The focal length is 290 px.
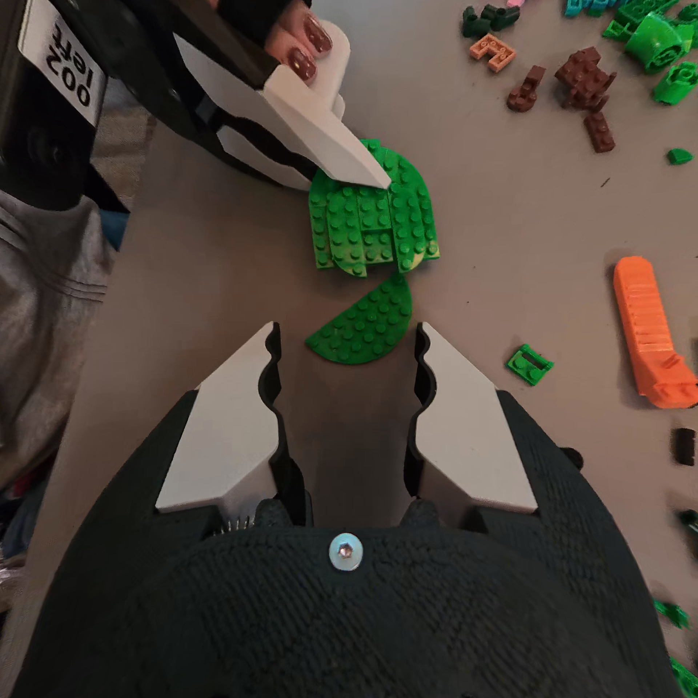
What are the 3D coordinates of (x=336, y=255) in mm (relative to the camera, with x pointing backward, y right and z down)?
(-140, -6, -45)

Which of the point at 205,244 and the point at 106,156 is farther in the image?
the point at 106,156

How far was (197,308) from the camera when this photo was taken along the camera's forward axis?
0.173 m

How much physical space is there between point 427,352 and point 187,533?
8.6 centimetres

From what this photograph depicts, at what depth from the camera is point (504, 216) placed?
16.4 centimetres

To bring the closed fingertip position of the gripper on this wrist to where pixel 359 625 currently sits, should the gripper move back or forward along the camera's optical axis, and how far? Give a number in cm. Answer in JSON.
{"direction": "back", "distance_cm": 11.1}

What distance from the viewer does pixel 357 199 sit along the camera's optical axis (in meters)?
0.146

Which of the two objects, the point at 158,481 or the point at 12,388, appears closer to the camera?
the point at 158,481

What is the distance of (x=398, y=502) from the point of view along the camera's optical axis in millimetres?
138

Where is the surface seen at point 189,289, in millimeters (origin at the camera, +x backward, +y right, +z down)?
(-176, -96, -36)

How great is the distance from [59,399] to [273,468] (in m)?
0.317

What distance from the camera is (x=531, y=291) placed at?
6.03 inches

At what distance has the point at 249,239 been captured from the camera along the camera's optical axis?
17.9cm

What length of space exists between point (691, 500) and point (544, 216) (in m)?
0.148

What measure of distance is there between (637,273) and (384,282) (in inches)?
4.84

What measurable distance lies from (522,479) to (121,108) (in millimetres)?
1821

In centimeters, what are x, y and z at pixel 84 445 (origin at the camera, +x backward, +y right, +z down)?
(-16.1, -14.5, 5.3)

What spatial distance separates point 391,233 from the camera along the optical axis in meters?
0.149

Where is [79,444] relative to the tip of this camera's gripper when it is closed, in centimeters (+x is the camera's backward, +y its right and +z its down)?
(-0.8, -14.8, 6.6)

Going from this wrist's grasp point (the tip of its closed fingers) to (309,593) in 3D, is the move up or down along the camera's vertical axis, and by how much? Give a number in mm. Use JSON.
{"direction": "down", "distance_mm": 51}

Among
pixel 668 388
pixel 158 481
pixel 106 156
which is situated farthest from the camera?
pixel 106 156

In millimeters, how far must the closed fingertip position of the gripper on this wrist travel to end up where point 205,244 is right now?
107

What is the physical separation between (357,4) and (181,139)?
161 millimetres

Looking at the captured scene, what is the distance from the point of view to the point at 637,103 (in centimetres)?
16.9

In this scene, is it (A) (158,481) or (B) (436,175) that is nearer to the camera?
(A) (158,481)

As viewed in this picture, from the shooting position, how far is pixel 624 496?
0.128 metres

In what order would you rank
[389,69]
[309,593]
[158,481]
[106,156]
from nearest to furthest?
[309,593] < [158,481] < [389,69] < [106,156]
